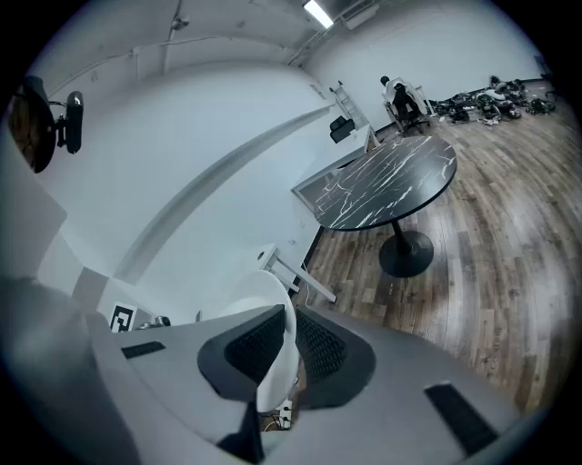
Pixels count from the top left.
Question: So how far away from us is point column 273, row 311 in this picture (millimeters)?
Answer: ~95 mm

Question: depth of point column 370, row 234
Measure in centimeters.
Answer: ~128.1 cm

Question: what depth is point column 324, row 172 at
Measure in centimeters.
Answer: ~129.0 cm

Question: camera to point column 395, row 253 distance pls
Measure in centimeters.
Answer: ~94.2 cm

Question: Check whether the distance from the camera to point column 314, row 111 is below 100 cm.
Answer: No

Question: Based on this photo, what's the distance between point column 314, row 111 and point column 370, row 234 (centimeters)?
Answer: ~270.5 cm

